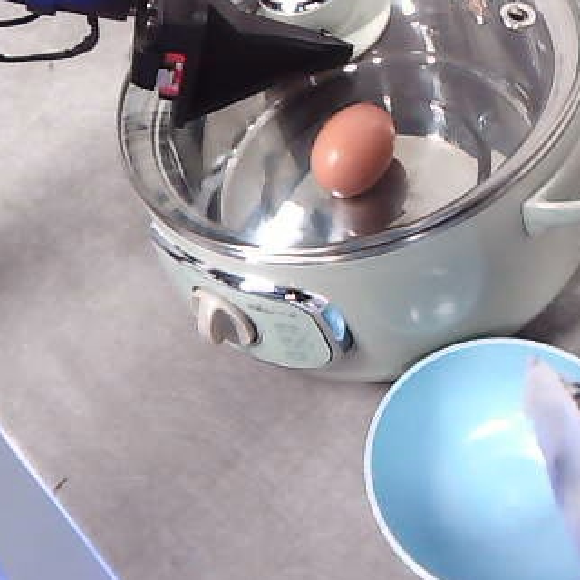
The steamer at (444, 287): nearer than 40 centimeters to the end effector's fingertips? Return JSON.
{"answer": true}
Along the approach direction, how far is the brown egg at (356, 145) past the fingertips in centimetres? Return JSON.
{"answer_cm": 33.5}
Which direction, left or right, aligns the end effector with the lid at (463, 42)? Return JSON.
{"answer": "right"}
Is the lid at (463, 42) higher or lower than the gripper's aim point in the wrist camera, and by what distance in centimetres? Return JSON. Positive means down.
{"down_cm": -1.0}
